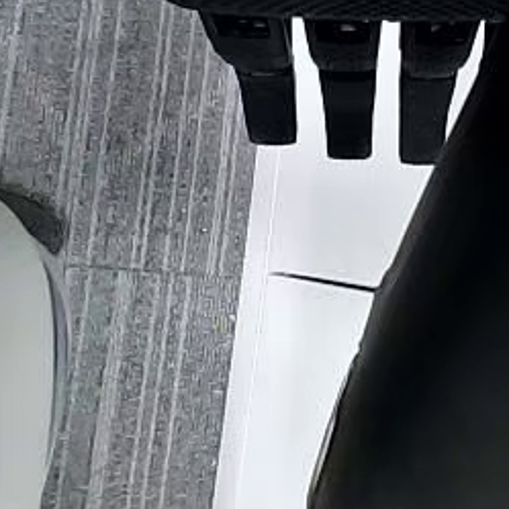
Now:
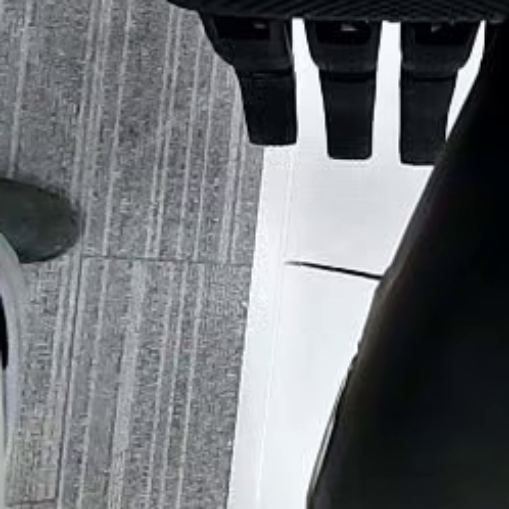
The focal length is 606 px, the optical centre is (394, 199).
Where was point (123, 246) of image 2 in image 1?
[108, 256]
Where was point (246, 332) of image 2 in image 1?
[233, 346]
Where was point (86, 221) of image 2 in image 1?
[71, 230]
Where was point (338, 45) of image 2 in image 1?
on the gripper
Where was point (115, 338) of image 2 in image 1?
[97, 350]
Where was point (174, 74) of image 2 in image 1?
[164, 83]
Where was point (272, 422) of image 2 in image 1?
[251, 441]
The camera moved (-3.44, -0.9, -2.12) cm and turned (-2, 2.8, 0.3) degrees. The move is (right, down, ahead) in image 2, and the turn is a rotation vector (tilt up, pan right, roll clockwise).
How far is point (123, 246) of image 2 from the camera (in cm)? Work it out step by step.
In image 1: (108, 256)
Lens distortion: small
Without the rotation = (108, 256) rotated by (2, -2.8, -0.3) degrees = (72, 237)
Shift in x = 72 - 123 = -51 px
Pixels from centre = 72 - 394 = -322 px
Depth = (focal length * move right - pixels from centre * move ahead) / shift = (606 * (-3.44) - (-322) * (-2.12)) / (-51) = (-2084.64 - 682.64) / (-51) = -2767.28 / (-51) = 54.3 cm
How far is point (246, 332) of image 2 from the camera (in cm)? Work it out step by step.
In image 1: (233, 346)
Lens distortion: small
Without the rotation = (233, 346) rotated by (2, -2.8, -0.3) degrees = (203, 327)
Shift in x = 203 - 246 = -43 px
Pixels from centre = 203 - 394 = -191 px
Depth = (focal length * move right - pixels from centre * move ahead) / shift = (606 * (-3.44) - (-191) * (-2.12)) / (-43) = (-2084.64 - 404.92) / (-43) = -2489.56 / (-43) = 57.9 cm
